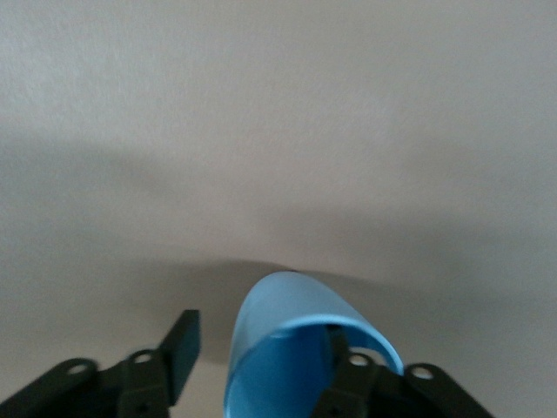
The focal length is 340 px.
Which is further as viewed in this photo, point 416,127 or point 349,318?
point 416,127

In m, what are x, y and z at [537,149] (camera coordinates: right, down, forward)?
(0.183, -0.045, 0.238)

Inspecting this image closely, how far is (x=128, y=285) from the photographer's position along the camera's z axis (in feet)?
0.753

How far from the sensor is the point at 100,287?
0.228m

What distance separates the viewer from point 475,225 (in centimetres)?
24.5

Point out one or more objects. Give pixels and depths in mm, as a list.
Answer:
- cup [287, 357]: 225 mm

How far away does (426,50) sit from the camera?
218 mm

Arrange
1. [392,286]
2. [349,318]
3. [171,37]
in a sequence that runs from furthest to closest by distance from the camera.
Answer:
[392,286]
[171,37]
[349,318]

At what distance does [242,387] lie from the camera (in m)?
0.176

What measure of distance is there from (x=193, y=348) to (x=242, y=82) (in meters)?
0.156

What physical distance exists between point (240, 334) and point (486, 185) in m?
0.199

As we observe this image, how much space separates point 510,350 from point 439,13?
25.8 cm

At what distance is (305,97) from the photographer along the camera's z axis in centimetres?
21.7

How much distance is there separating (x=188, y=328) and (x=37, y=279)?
0.149m

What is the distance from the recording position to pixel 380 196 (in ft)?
0.768

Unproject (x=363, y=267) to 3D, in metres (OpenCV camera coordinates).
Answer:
(0.059, 0.040, 0.243)

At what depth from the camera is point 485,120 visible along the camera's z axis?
231 millimetres

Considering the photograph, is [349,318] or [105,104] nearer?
[349,318]
